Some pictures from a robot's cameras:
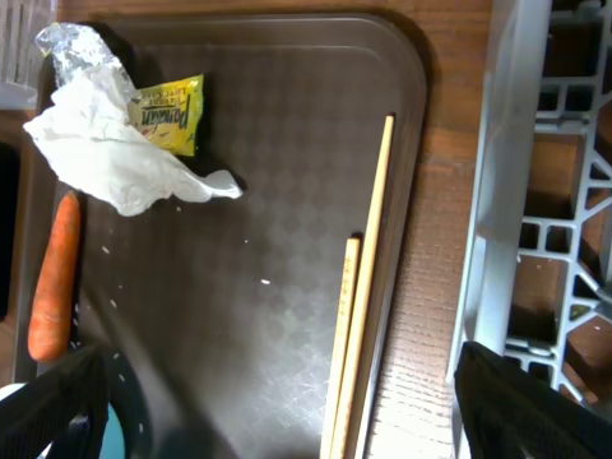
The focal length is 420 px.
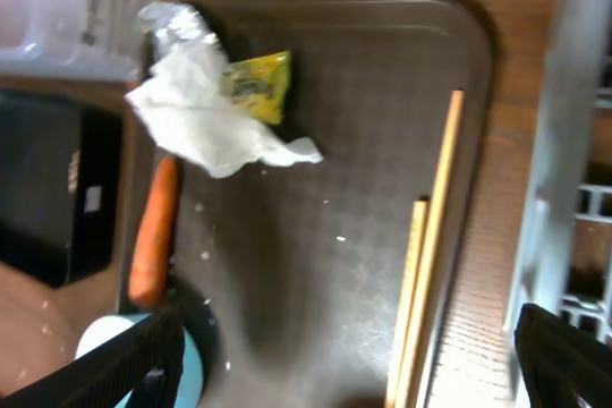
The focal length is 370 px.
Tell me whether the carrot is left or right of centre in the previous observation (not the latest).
Left
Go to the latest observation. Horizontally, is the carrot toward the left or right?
Left
